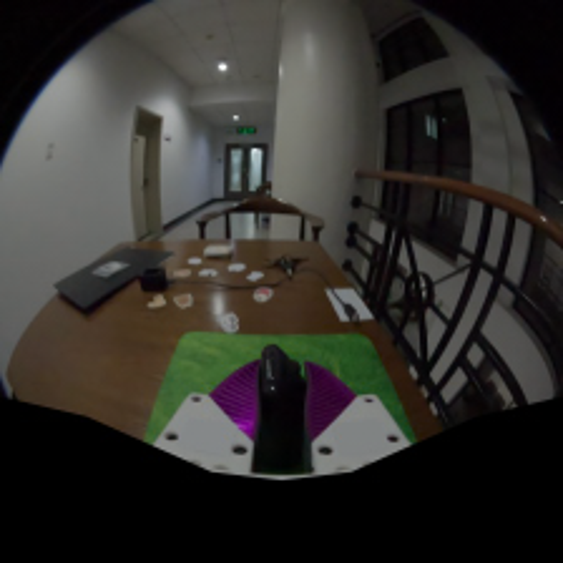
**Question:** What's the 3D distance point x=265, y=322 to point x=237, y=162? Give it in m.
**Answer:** approximately 6.42 m

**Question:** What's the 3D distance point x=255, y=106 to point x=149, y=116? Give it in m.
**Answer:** approximately 2.42 m

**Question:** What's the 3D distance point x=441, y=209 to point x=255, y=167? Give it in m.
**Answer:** approximately 4.92 m

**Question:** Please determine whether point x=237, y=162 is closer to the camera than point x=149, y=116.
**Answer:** no

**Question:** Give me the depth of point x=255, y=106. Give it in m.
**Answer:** approximately 3.49 m

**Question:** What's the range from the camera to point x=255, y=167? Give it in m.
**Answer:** approximately 5.68 m

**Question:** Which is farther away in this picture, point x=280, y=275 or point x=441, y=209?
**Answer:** point x=441, y=209

